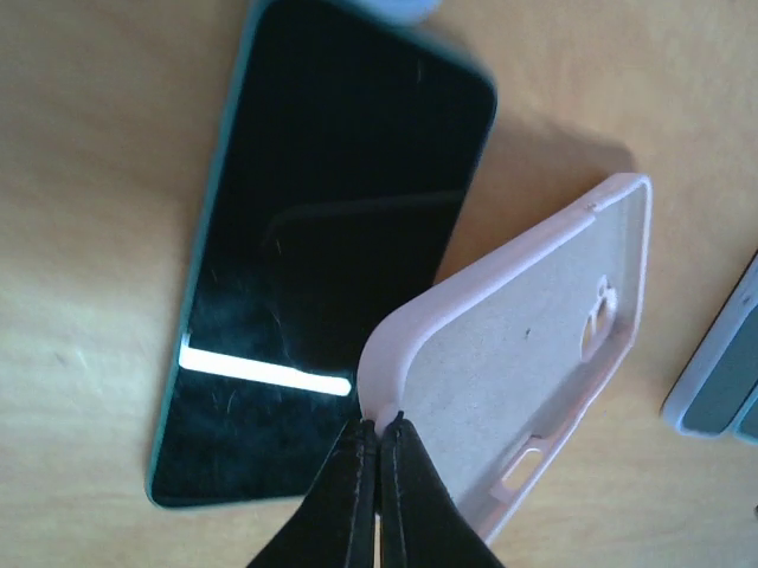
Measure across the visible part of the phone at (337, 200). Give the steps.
Actual size ≈ 14.4 cm
Edge pixels: (268, 497), (380, 23)
Apparent size = √((380 - 268)² + (497 - 23)²) = 487 px
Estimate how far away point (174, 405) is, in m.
0.125
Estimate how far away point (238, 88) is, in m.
0.103
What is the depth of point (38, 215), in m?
0.100
